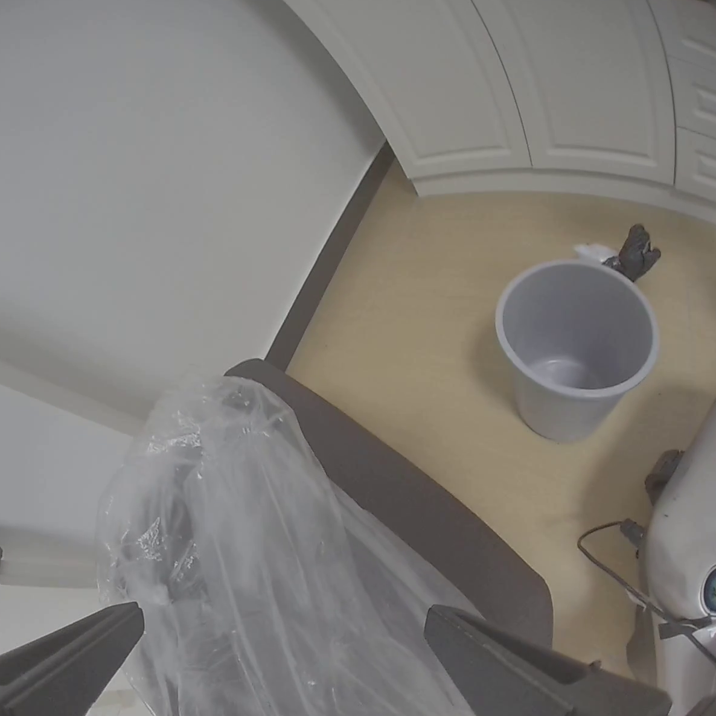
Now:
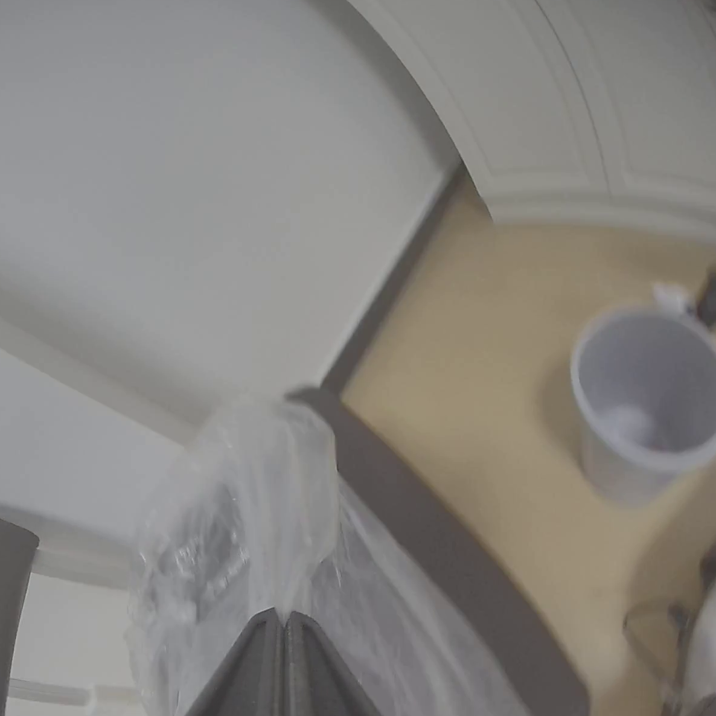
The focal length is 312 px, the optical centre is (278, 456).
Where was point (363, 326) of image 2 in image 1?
[299, 305]
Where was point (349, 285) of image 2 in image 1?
[282, 266]
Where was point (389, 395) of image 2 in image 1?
[330, 368]
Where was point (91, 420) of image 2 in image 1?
[40, 418]
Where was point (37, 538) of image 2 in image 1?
[0, 549]
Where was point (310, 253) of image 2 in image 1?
[241, 237]
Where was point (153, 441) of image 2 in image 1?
[104, 433]
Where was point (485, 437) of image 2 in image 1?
[425, 397]
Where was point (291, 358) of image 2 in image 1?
[231, 342]
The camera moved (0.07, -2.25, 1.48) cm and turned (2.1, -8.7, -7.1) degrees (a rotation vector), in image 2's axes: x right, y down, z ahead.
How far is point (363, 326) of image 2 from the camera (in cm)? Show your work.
Same point in image 1: (299, 305)
Lens distortion: too large to triangulate
Depth by eye ≈ 89.0 cm
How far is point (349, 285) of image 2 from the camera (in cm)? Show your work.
Same point in image 1: (282, 266)
Lens distortion: too large to triangulate
Depth by eye ≈ 81.2 cm
